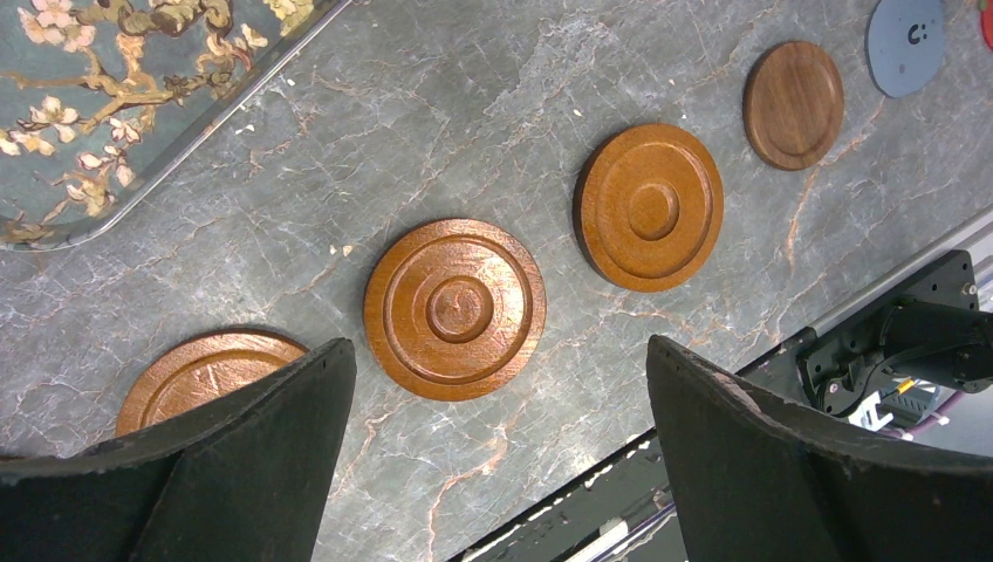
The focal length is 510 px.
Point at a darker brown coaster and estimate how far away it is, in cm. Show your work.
Pixel: (457, 287)
Endpoints: (364, 310), (545, 310)
Apparent span = 545 − 364 = 181 px
True span ≈ 10.8 cm
Depth = focal length × true span ÷ apparent span = 510 × 10.8 ÷ 181 = 30.4 cm
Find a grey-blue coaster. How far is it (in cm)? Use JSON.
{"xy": [904, 40], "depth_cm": 39.0}
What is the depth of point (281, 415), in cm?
9.9
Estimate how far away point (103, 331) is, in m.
0.25
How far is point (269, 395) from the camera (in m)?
0.10
